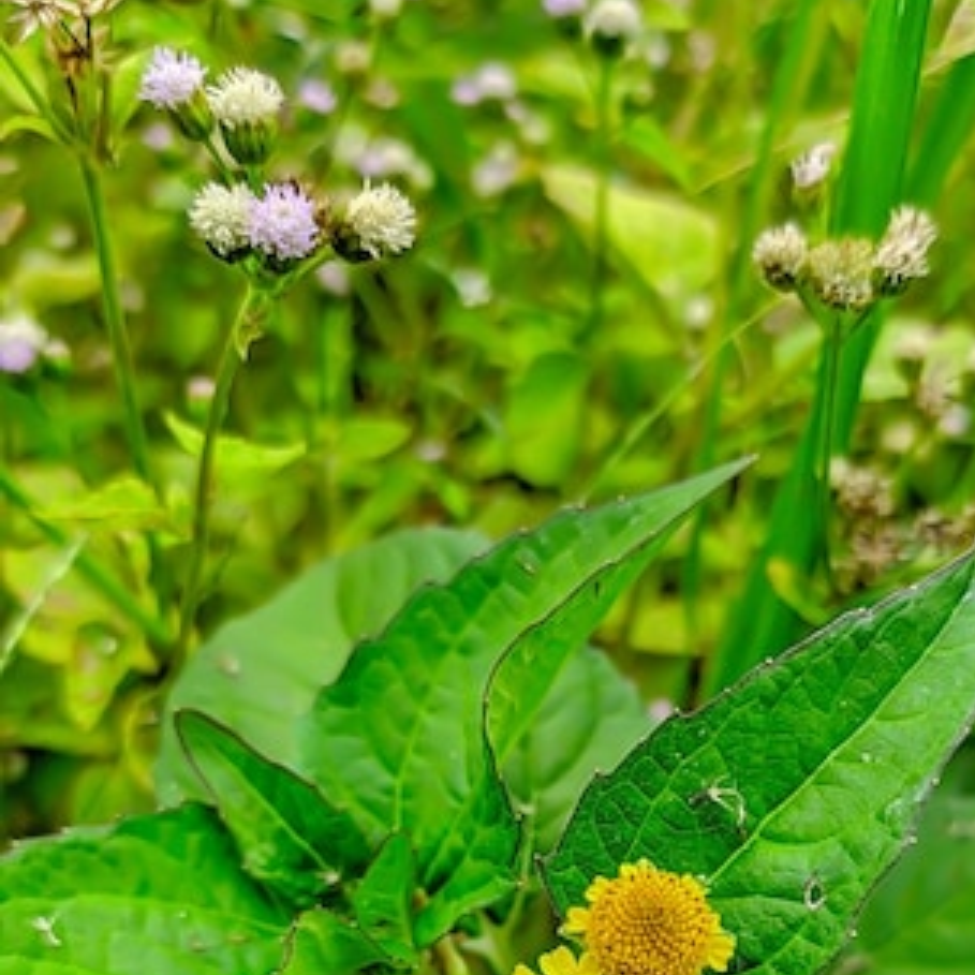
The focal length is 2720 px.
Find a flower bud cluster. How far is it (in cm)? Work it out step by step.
Position in the image: (255, 197)
Opposite edges: (146, 69), (378, 262)
Span in pixels = √((378 - 146)² + (262 - 69)²) = 302 px
Physical span ≈ 2.5 cm
Distance = focal length × physical span / span in pixels = 2720 × 2.5 / 302 = 22.5 cm
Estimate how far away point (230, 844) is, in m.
0.23
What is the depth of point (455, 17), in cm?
32.0
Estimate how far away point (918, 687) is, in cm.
20.9
